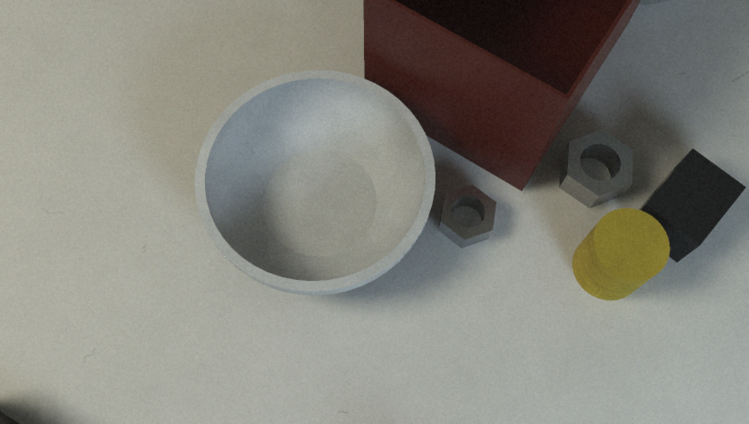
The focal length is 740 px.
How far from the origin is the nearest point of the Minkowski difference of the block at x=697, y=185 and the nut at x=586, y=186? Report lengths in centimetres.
1.1
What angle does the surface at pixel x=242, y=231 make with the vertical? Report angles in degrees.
45
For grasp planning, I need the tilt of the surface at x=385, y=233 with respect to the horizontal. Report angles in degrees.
40
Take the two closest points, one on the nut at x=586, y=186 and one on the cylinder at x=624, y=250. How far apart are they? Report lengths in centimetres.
1.4
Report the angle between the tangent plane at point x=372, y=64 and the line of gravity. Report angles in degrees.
0
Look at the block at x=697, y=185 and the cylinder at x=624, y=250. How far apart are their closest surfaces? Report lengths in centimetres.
0.8
